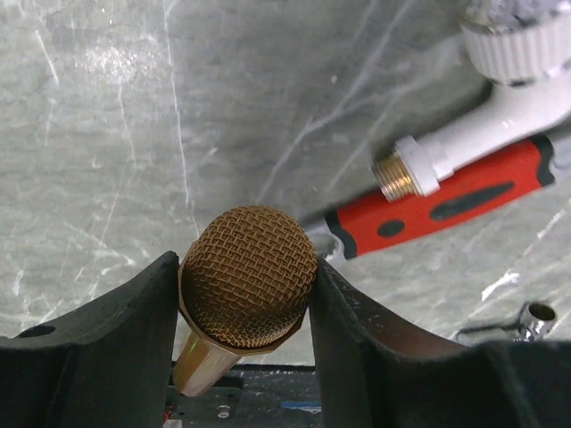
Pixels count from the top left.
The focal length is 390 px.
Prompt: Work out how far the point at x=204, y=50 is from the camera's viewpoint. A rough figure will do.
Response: 15 cm

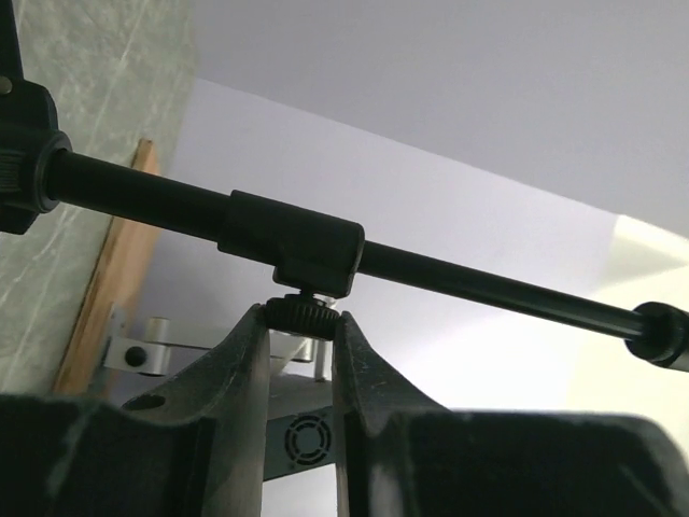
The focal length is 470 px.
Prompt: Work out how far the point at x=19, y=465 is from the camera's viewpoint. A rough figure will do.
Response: 3 cm

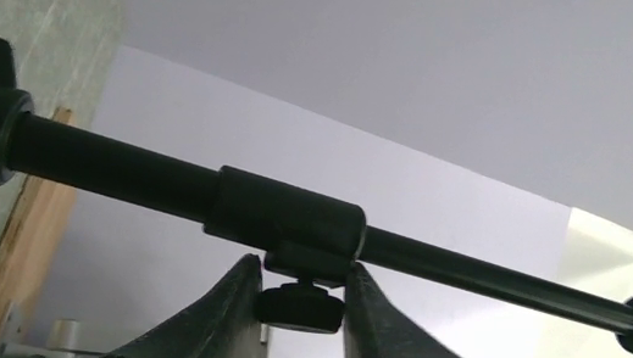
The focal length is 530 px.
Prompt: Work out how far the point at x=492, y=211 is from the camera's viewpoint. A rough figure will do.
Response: 97 cm

